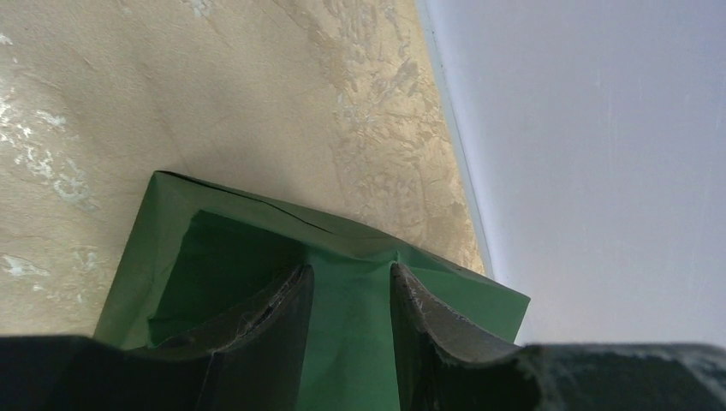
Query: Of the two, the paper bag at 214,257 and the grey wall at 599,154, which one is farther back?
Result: the grey wall
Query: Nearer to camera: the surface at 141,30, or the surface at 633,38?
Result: the surface at 141,30
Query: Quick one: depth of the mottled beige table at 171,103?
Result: 6.8 in
